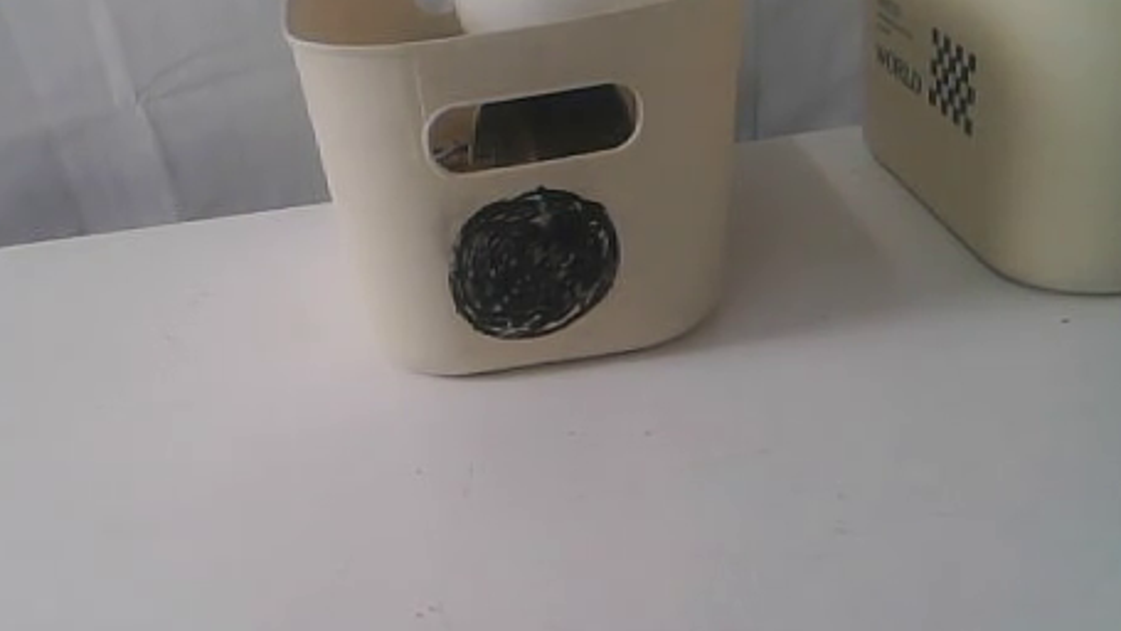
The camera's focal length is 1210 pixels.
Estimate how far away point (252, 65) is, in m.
0.73
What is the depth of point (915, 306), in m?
0.51
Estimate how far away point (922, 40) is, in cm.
52.8
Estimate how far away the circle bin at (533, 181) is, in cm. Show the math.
Actual size ~ 15.9 cm
Edges: (323, 161), (732, 161)
Size in pixels = 732 - 323 = 409 px
Distance = focal length * actual size / size in pixels = 1210 * 15.9 / 409 = 47.0 cm
